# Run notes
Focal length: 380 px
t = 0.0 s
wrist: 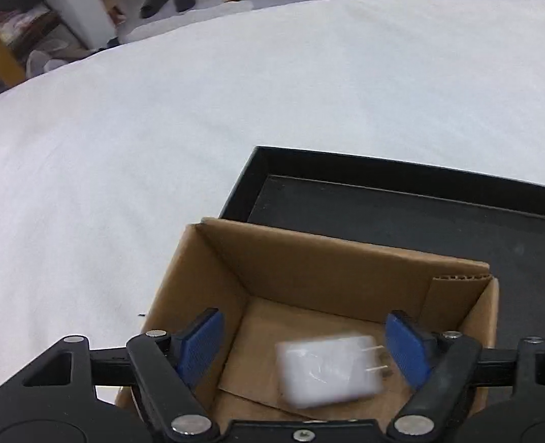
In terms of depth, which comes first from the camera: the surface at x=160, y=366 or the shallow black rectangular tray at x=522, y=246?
Closer: the surface at x=160, y=366
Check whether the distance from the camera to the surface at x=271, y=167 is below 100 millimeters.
No.
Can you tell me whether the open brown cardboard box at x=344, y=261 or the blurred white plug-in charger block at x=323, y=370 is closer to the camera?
The open brown cardboard box is closest.
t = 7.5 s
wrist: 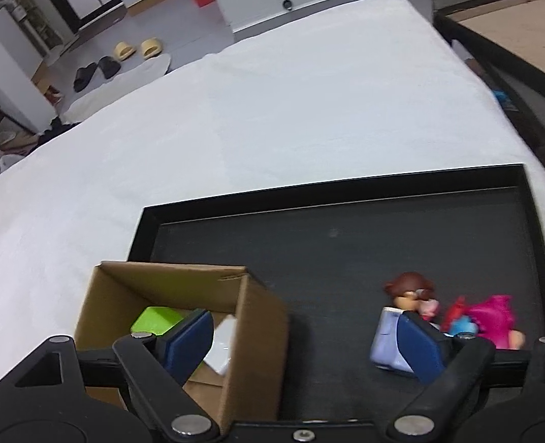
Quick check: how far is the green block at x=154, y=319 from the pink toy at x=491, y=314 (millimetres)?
I'd say 274 millimeters.
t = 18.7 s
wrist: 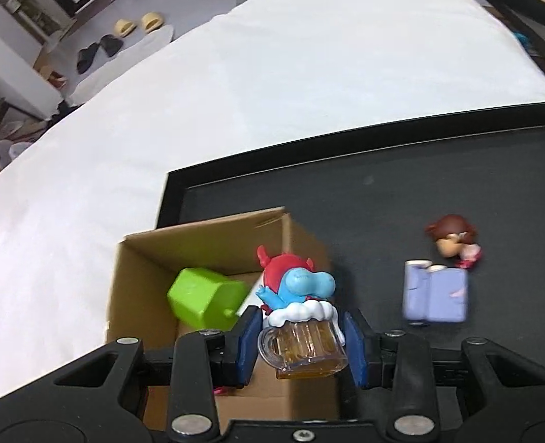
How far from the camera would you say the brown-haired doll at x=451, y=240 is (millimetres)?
I'd estimate 248 millimeters.
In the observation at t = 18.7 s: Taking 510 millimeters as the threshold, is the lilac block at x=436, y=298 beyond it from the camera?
No.
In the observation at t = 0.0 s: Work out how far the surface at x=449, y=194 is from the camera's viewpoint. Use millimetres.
251 millimeters, roughly.
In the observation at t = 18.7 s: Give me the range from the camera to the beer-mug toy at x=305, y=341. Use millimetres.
Its depth is about 123 millimeters.
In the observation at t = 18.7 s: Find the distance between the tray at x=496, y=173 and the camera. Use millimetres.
274 millimeters from the camera.
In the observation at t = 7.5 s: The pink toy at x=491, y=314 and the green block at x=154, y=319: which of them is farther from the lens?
It's the green block.
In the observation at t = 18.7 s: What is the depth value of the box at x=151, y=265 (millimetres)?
Looks like 323 millimeters.
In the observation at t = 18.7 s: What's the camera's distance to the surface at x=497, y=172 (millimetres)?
275 millimeters or so.
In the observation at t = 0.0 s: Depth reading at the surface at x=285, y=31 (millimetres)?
I'd say 435 millimeters.
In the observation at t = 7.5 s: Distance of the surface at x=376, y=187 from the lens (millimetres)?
Roughly 334 millimeters.
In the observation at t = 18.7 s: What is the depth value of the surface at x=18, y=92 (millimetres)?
Around 1132 millimeters.
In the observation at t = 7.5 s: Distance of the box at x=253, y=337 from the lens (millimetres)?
I'd say 247 millimeters.
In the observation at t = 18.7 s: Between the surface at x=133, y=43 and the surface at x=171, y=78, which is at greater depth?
Probably the surface at x=133, y=43.
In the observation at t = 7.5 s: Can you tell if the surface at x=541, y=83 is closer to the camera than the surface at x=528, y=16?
Yes.
